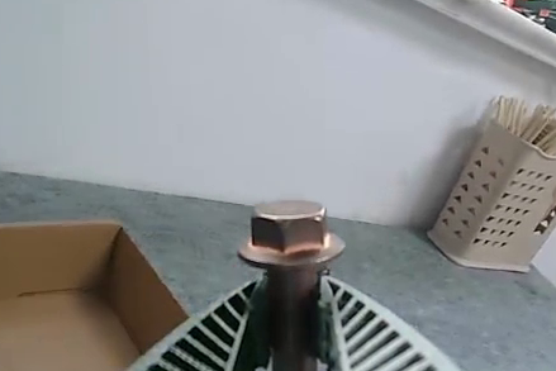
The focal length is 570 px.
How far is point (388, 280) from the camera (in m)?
0.55
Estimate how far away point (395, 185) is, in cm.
62.7
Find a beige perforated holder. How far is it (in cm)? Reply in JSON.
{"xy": [514, 193], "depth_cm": 60.0}
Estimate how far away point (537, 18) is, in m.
0.59
